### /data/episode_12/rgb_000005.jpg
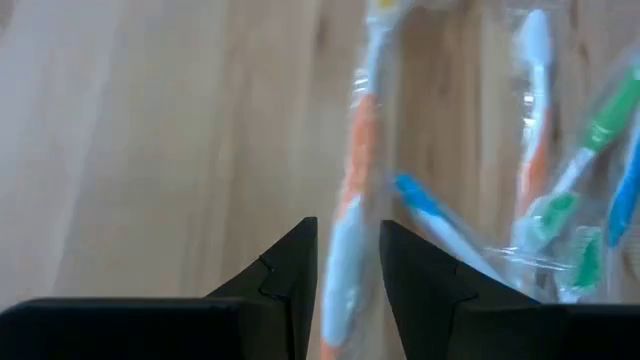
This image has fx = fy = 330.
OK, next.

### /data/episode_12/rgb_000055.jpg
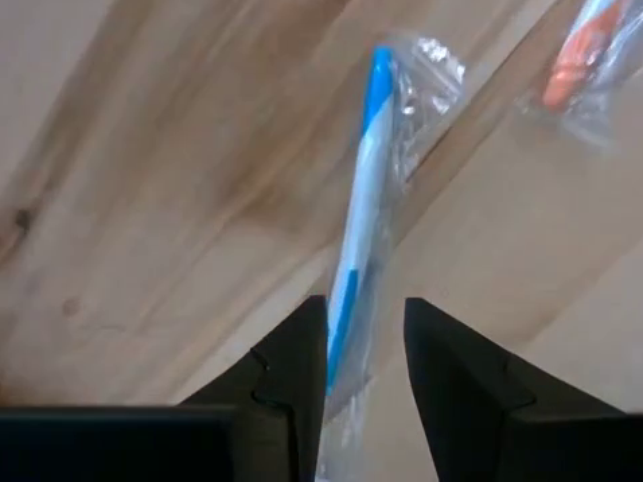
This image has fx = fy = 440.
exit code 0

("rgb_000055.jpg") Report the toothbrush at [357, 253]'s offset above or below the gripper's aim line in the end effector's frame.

Up: 0.6cm

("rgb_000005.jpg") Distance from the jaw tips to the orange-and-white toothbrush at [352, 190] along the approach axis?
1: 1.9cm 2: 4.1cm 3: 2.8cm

2

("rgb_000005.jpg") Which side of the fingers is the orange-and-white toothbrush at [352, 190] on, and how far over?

Right: 0.4cm

